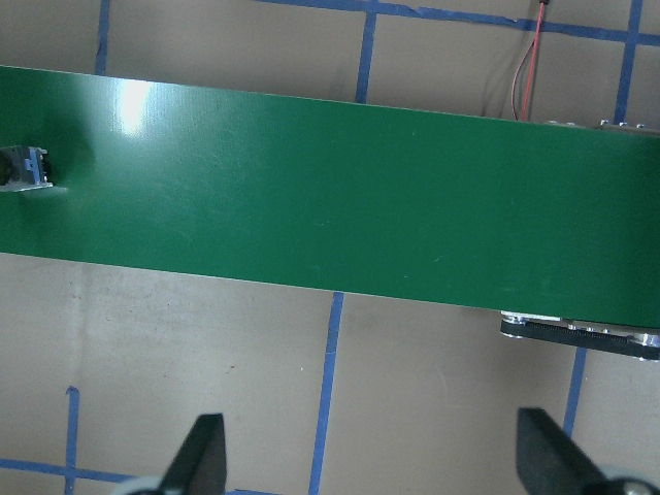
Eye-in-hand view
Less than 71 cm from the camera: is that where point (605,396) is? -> yes
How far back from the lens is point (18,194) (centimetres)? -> 38.7
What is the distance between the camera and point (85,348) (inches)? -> 18.5
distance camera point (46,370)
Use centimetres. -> 47.2
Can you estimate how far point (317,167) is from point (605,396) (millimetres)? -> 356
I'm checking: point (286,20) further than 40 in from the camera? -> no
